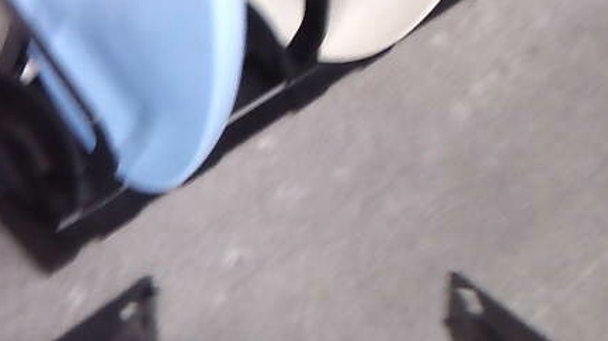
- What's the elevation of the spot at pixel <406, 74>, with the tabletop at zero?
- 0.0 cm
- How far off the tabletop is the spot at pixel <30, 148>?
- 1.6 cm
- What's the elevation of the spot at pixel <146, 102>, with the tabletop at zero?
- 3.8 cm
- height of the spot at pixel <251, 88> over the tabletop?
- 2.2 cm
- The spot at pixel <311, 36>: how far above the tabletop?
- 4.0 cm
